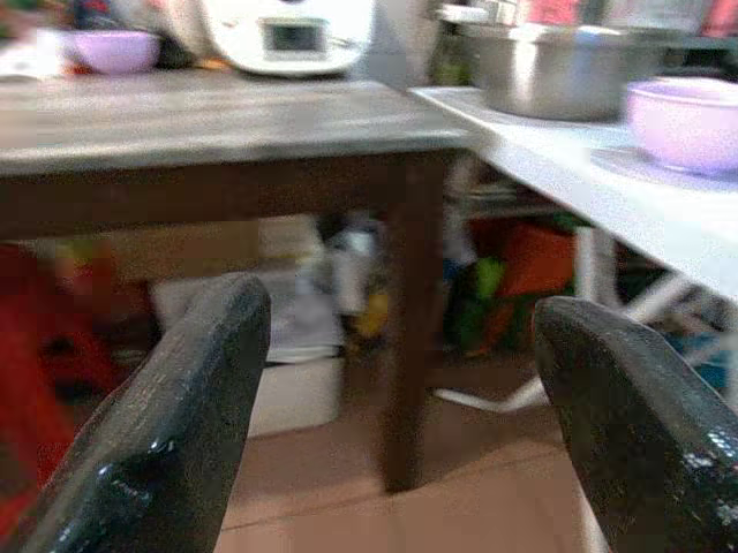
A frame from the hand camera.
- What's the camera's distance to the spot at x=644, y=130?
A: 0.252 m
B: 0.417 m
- B: 0.417 m
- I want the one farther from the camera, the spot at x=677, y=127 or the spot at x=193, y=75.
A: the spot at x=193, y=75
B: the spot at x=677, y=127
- A: the spot at x=193, y=75
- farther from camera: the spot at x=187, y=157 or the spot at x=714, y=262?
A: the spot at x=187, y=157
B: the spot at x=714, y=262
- A: the spot at x=187, y=157
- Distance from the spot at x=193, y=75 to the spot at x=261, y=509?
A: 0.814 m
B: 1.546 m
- A: 0.814 m
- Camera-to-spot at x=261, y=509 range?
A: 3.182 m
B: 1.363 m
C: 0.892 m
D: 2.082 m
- C: 0.892 m
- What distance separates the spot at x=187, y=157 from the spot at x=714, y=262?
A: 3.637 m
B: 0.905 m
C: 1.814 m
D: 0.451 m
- D: 0.451 m
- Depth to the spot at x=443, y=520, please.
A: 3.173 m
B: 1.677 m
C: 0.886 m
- C: 0.886 m
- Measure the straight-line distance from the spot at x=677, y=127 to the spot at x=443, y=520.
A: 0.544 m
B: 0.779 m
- B: 0.779 m
